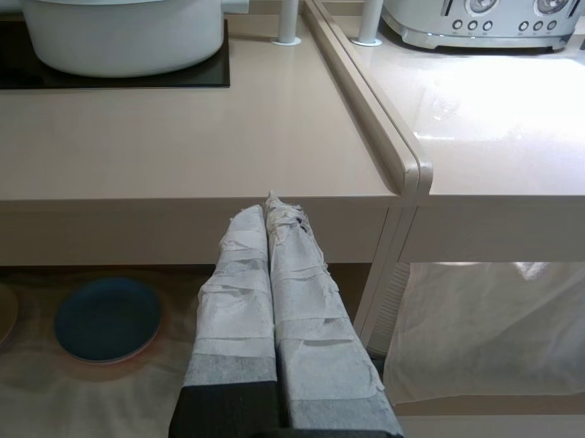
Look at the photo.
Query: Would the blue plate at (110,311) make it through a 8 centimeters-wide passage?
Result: no
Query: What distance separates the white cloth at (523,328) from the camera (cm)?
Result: 69.3
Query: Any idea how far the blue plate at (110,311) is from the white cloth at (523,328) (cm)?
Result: 70.9
